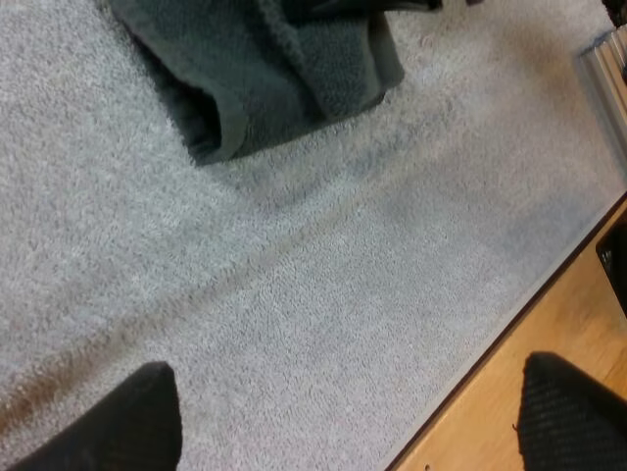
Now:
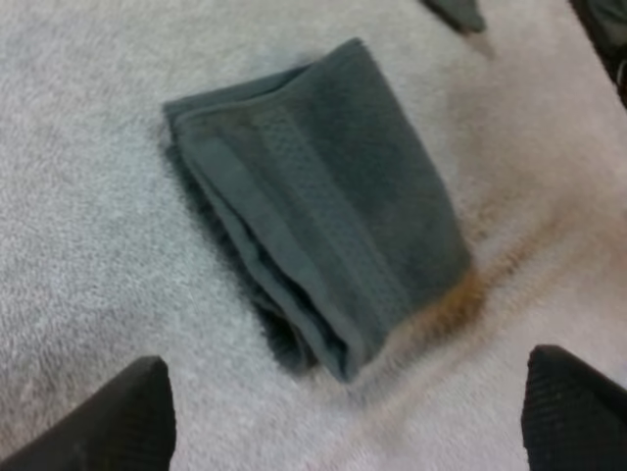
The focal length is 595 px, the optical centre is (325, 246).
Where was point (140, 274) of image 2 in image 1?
[47, 72]
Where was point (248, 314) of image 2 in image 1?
[167, 122]
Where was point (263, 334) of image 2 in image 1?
[183, 142]
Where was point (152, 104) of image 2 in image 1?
out of view
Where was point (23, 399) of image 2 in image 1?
out of view
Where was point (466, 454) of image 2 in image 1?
[396, 268]
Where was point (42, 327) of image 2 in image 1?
out of view
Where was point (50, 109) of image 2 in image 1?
out of view
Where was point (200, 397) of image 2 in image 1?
[119, 197]
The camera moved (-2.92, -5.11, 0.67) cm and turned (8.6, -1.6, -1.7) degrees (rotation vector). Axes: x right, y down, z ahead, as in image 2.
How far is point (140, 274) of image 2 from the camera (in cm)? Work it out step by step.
In image 1: (47, 72)
Lens distortion: small
Without the rotation = (47, 72) rotated by (-8.6, 1.6, 1.7) degrees = (79, 160)
Shift in y = 160 - 274 = -114 px
Pixels from centre = 160 - 246 = -86 px
Depth = (focal length * move down - pixels from centre * move ahead) / shift = (595 * (-5.11) - (-86) * 0.67) / (-114) = (-3040.45 - (-57.62)) / (-114) = -2982.83 / (-114) = 26.2 cm
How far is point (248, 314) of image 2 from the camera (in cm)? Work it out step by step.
In image 1: (167, 122)
Lens distortion: small
Without the rotation = (167, 122) rotated by (-8.6, 1.6, 1.7) degrees = (190, 209)
Shift in y = 209 - 314 = -105 px
Pixels from centre = 209 - 246 = -37 px
Depth = (focal length * move down - pixels from centre * move ahead) / shift = (595 * (-5.11) - (-37) * 0.67) / (-105) = (-3040.45 - (-24.79)) / (-105) = -3015.66 / (-105) = 28.7 cm
